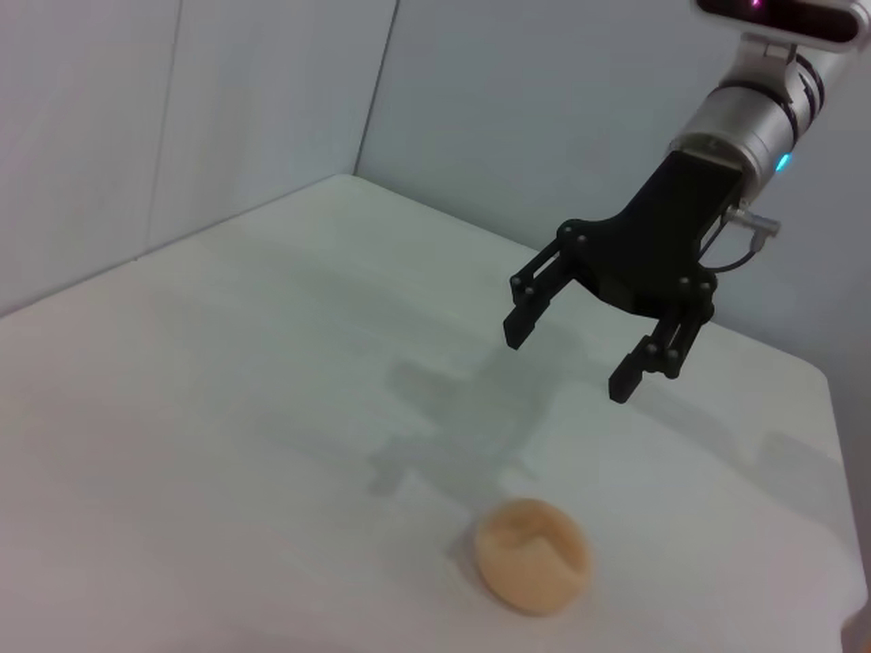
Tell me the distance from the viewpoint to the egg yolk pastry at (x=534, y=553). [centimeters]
47.7 centimeters
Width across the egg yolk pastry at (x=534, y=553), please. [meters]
0.070 meters
